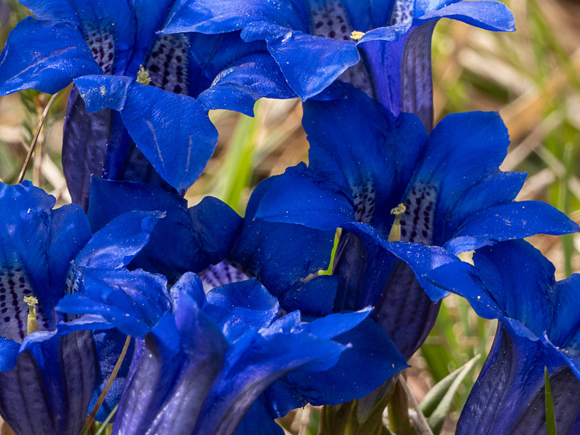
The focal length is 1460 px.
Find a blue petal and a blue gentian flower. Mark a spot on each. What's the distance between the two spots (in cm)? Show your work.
Blue petal: pixel (24, 248), depth ~ 20.6 cm
Blue gentian flower: pixel (519, 394), depth ~ 20.5 cm
Offset in the image plane ~ 7.3 cm
Depth offset = 20.6 - 20.5 = 0.1 cm
Distance = sqrt(offset in the image plane**2 + depth offset**2) = sqrt(7.3**2 + 0.1**2) = 7.3 cm
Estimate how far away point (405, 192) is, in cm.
22.1
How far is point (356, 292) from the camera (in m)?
0.216
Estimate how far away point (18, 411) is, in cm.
20.5
